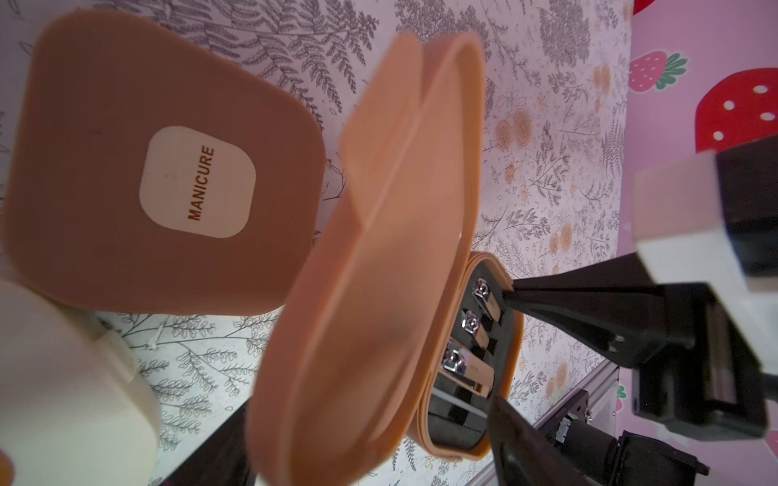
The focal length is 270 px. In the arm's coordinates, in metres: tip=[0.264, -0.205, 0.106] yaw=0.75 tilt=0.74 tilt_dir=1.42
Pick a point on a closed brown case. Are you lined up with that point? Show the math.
Closed brown case: at (168, 168)
Where the gripper would land if lowered vertically: (294, 330)
Error right in the image ≈ -0.059 m
Error up in the image ≈ 0.081 m
Image right, in the arm's axes = (cos(yaw), sin(yaw)) = (cos(0.75), sin(0.75)) = (0.732, 0.682)
Image up, in the arm's axes = (-sin(yaw), cos(yaw)) = (-0.682, 0.732)
Move = error right * image right + error up * image up = -0.059 * (0.732, 0.682) + 0.081 * (-0.682, 0.732) = (-0.098, 0.019) m
Target = tip + move = (0.264, -0.205) + (-0.098, 0.019) = (0.166, -0.186) m
Distance to move = sqrt((-0.098)^2 + 0.019^2) = 0.100 m
Lined up (within 0.02 m)? 0.100 >= 0.02, so no
